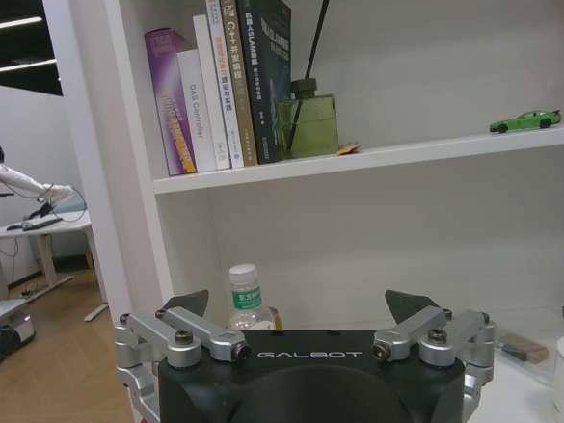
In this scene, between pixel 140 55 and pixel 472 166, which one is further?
pixel 472 166

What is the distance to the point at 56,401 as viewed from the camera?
6.314ft

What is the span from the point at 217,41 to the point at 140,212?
40.6 centimetres

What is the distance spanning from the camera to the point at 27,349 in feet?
8.32

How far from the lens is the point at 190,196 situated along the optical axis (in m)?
0.64

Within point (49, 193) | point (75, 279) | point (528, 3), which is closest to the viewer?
point (528, 3)

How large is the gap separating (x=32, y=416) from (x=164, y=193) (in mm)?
1957

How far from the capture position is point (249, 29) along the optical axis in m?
0.50

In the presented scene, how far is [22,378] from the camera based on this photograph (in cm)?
218.8

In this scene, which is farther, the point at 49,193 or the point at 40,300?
the point at 40,300

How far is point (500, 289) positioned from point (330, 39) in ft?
1.85

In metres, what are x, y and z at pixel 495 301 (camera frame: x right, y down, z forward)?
(0.408, 0.172, 0.728)

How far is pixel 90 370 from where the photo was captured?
217.4 centimetres

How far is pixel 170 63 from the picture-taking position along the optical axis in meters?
0.53

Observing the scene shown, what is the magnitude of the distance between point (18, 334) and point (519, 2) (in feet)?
10.32

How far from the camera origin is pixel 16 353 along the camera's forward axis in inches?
98.76

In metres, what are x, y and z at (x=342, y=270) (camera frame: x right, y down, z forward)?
(0.118, 0.115, 0.746)

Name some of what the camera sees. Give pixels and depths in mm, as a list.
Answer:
- white wall (40, 133): 4474 mm
